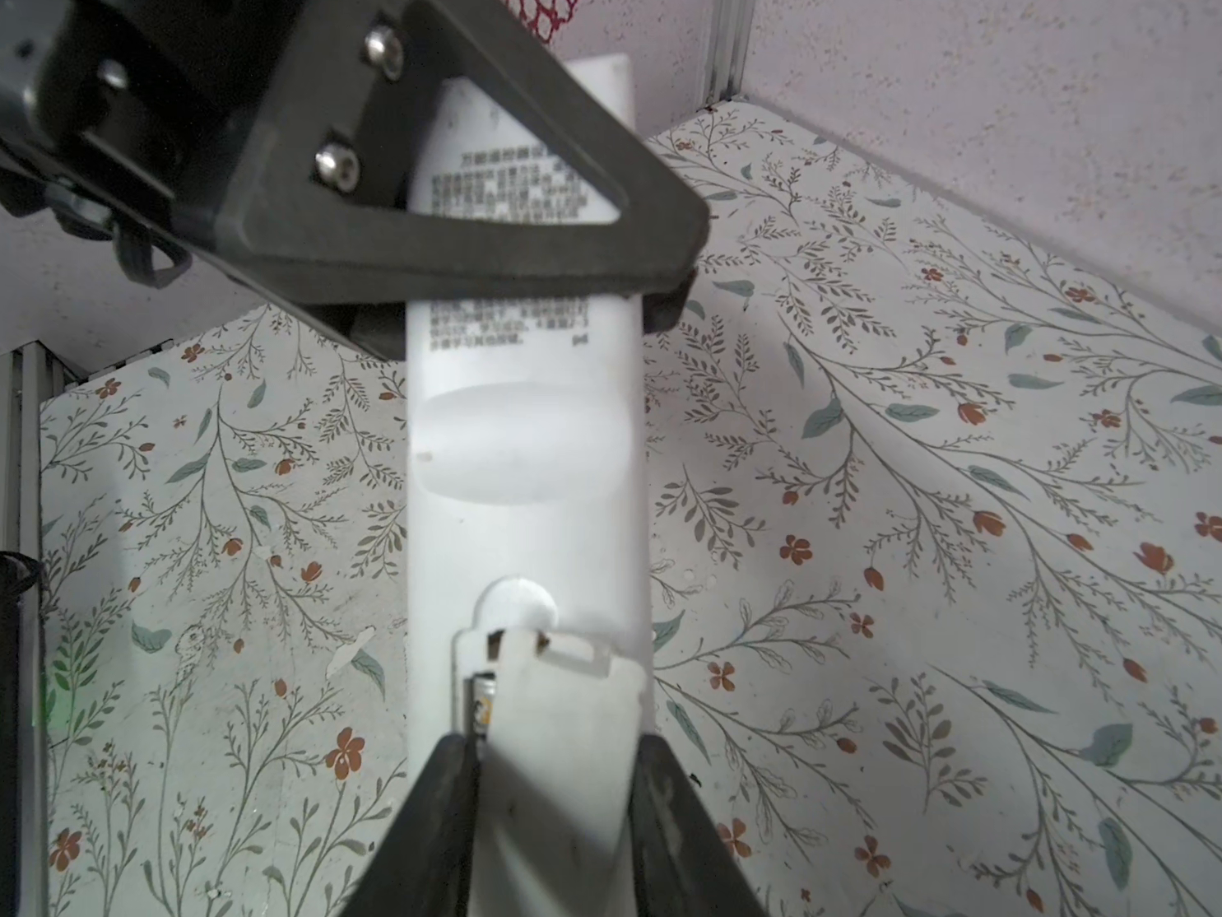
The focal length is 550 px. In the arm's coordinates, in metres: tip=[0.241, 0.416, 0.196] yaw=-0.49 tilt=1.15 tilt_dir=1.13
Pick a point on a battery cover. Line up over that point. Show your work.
Battery cover: pixel (569, 710)
Spot straight below the gripper: (546, 769)
Offset right in the image ≈ 0.004 m
Offset up in the image ≈ 0.005 m
Image right, in the arm's axes = (cos(yaw), sin(yaw)) = (cos(-0.49), sin(-0.49)) = (0.882, -0.471)
Image up, in the arm's axes = (-sin(yaw), cos(yaw)) = (0.471, 0.882)
Move = offset right × image right + offset up × image up = 0.004 × (0.882, -0.471) + 0.005 × (0.471, 0.882) = (0.006, 0.003) m
Target = tip + move = (0.241, 0.416) + (0.006, 0.003) = (0.247, 0.419) m
Length of the move = √(0.006² + 0.003²) = 0.007 m
Lined up already (within 0.02 m)? 0.007 < 0.02, so yes
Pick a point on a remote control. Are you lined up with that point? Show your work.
Remote control: pixel (525, 486)
Spot straight below the gripper: (546, 769)
Offset right in the image ≈ -0.001 m
Offset up in the image ≈ 0.038 m
Image right, in the arm's axes = (cos(yaw), sin(yaw)) = (cos(-0.49), sin(-0.49)) = (0.882, -0.471)
Image up, in the arm's axes = (-sin(yaw), cos(yaw)) = (0.471, 0.882)
Move = offset right × image right + offset up × image up = -0.001 × (0.882, -0.471) + 0.038 × (0.471, 0.882) = (0.017, 0.034) m
Target = tip + move = (0.241, 0.416) + (0.017, 0.034) = (0.258, 0.450) m
Length of the move = √(0.017² + 0.034²) = 0.038 m
Lined up (within 0.02 m)? 0.038 ≥ 0.02, so no
